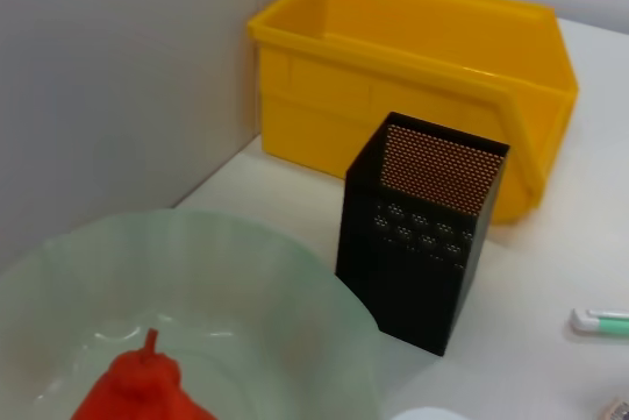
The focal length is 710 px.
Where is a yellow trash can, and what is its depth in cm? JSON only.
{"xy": [414, 71], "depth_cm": 45.4}
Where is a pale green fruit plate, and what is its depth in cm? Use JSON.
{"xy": [233, 262], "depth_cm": 41.7}
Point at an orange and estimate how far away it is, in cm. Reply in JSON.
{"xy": [138, 391], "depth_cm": 31.6}
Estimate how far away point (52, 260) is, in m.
0.395
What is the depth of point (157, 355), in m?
0.333
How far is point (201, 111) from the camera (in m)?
0.508
